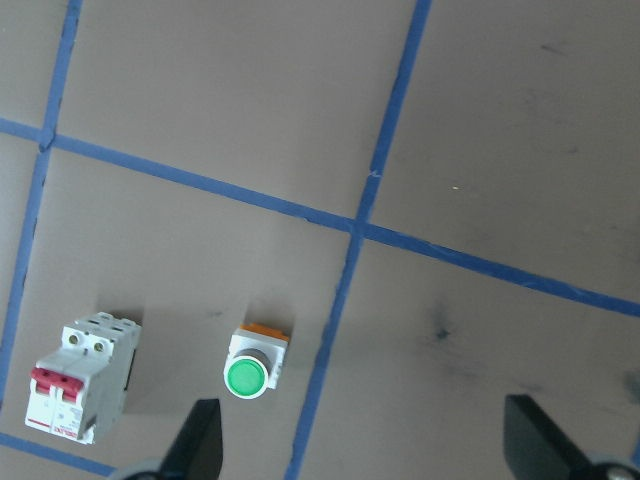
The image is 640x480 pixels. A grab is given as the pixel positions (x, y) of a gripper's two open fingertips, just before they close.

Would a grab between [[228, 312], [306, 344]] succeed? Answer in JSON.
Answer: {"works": false, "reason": "slips"}

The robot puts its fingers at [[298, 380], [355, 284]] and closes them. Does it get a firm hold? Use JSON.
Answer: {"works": false, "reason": "misses"}

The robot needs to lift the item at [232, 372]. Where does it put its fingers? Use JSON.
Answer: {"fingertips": [[213, 344], [299, 370]]}

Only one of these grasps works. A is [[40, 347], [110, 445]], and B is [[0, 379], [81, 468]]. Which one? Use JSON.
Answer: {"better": "A", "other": "misses"}

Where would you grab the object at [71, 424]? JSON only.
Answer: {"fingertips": [[29, 371], [133, 401]]}

